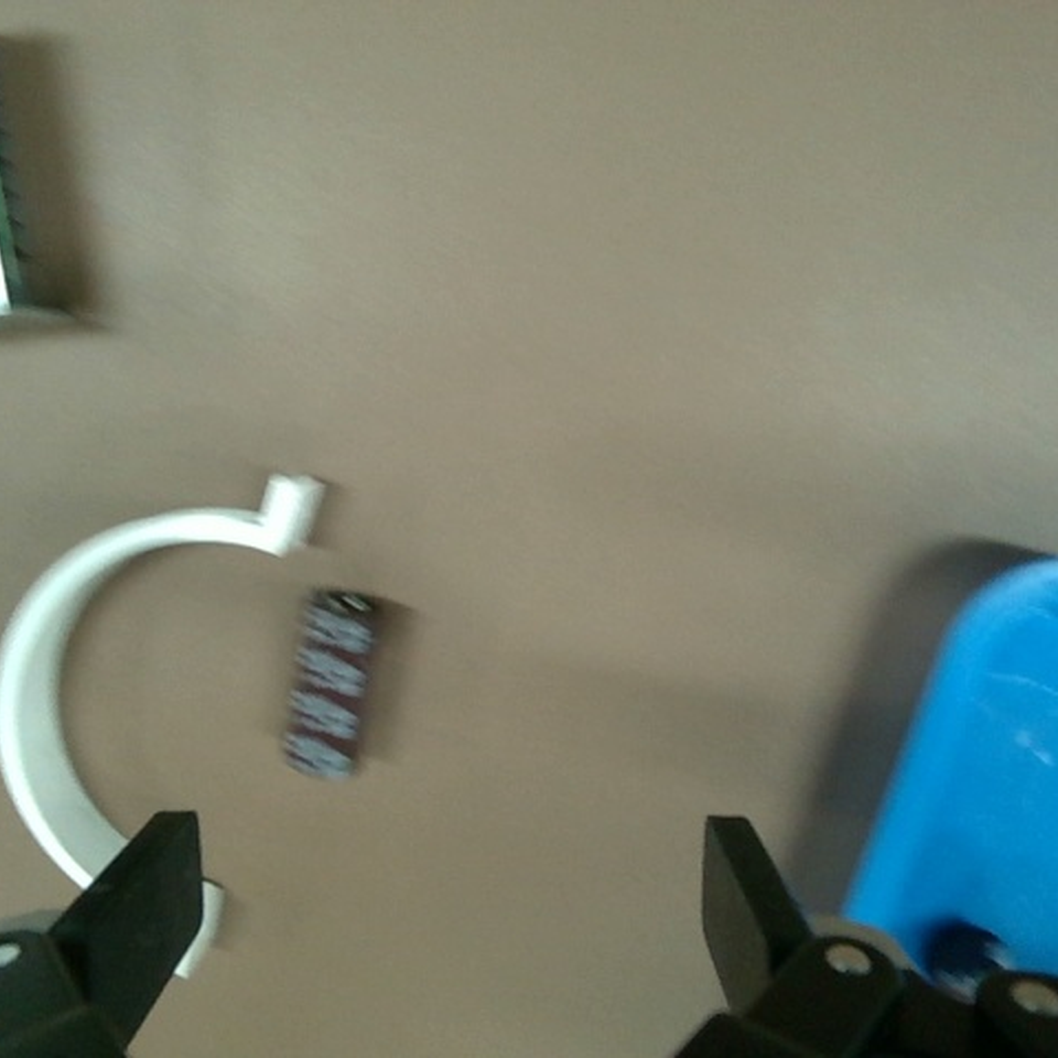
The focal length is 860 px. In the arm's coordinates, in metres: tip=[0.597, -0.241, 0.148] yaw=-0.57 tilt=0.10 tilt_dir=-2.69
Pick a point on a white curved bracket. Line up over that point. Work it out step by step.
White curved bracket: at (27, 684)
Going straight down, the gripper lands at: (498, 636)
Offset right in the picture: about -0.174 m
Offset up in the picture: about -0.013 m
Picture right, in the arm's axes = (cos(yaw), sin(yaw)) = (cos(-0.57), sin(-0.57)) = (0.842, -0.540)
Picture up, in the arm's axes = (-sin(yaw), cos(yaw)) = (0.540, 0.842)
Move = offset right * picture right + offset up * picture up = -0.174 * (0.842, -0.540) + (-0.013) * (0.540, 0.842) = (-0.154, 0.083) m
Goal = tip + move = (0.597, -0.241) + (-0.154, 0.083) = (0.443, -0.158) m
Length of the move = sqrt((-0.154)^2 + 0.083^2) = 0.175 m
Lined up before the move (within 0.02 m)? 0.175 >= 0.02, so no
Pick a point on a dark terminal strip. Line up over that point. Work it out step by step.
Dark terminal strip: at (336, 684)
Going straight down, the gripper lands at: (498, 636)
Offset right in the picture: about -0.055 m
Offset up in the picture: about -0.009 m
Picture right, in the arm's axes = (cos(yaw), sin(yaw)) = (cos(-0.57), sin(-0.57)) = (0.842, -0.540)
Picture up, in the arm's axes = (-sin(yaw), cos(yaw)) = (0.540, 0.842)
Move = offset right * picture right + offset up * picture up = -0.055 * (0.842, -0.540) + (-0.009) * (0.540, 0.842) = (-0.051, 0.022) m
Goal = tip + move = (0.597, -0.241) + (-0.051, 0.022) = (0.546, -0.219) m
Length of the move = sqrt((-0.051)^2 + 0.022^2) = 0.056 m
Lined up before the move (within 0.02 m)? 0.056 >= 0.02, so no
